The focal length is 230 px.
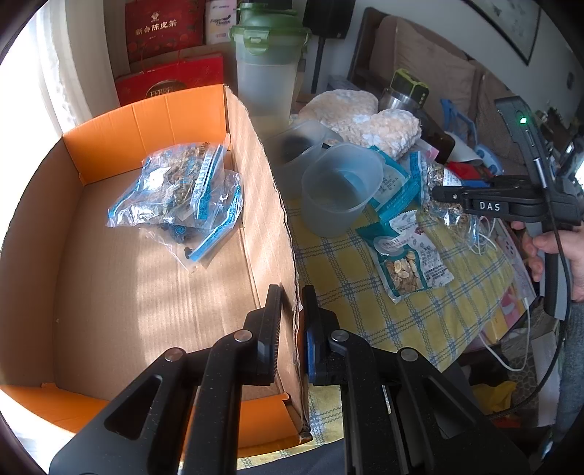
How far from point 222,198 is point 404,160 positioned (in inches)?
9.20

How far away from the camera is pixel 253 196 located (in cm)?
16.3

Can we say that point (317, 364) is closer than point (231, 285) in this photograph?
Yes

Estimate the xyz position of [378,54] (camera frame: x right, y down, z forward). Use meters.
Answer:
(0.395, -0.810, 0.707)

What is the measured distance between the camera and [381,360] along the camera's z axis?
0.068 m

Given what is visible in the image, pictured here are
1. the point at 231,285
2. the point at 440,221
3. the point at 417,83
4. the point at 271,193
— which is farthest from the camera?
the point at 417,83

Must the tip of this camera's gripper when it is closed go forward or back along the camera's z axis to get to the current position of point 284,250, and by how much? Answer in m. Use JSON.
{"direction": "back", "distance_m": 0.025}

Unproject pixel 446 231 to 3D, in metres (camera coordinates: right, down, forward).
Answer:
(0.200, -0.006, 0.239)

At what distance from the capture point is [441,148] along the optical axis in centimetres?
45.8

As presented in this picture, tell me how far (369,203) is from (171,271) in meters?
0.216

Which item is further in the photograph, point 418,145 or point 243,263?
point 418,145

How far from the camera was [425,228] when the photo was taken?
0.237 meters

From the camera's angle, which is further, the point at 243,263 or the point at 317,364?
the point at 243,263

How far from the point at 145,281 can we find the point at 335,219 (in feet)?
0.577

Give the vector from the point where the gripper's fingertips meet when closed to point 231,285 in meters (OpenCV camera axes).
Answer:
(-0.047, 0.005, 0.046)

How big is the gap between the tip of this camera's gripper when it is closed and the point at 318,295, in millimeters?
57

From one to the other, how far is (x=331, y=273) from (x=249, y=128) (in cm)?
13.8

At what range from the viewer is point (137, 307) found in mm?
155

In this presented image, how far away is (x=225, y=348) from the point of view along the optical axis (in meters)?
0.068

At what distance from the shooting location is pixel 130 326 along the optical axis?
14.5 cm

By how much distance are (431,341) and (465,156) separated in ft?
2.547

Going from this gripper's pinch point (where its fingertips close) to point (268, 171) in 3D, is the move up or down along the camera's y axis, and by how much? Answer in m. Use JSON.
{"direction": "up", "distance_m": 0.071}

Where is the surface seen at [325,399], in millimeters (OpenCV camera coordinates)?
(26, 120, 132)

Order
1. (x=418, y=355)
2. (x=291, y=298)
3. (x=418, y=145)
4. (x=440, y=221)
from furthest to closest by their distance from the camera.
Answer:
(x=418, y=145), (x=440, y=221), (x=291, y=298), (x=418, y=355)

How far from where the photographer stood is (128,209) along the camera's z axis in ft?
0.509

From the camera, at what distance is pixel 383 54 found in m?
0.682

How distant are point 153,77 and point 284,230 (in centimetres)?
59.7
